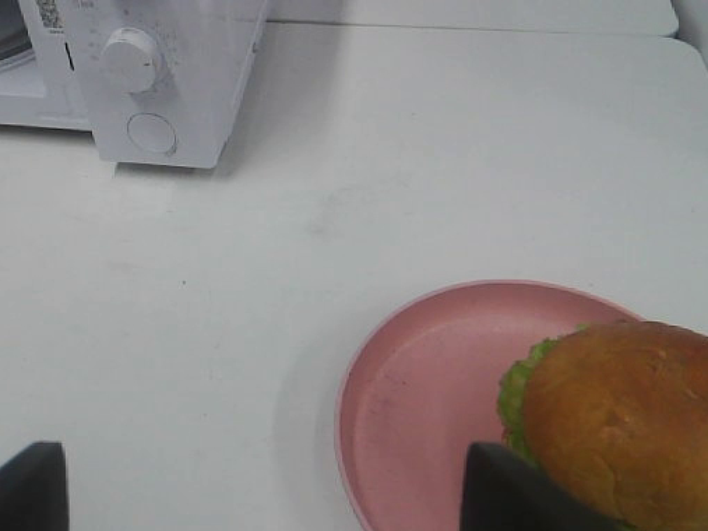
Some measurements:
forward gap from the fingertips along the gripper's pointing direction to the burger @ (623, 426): 12 centimetres.
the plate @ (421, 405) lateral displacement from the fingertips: 9 centimetres right.
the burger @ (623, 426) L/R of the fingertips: Right.
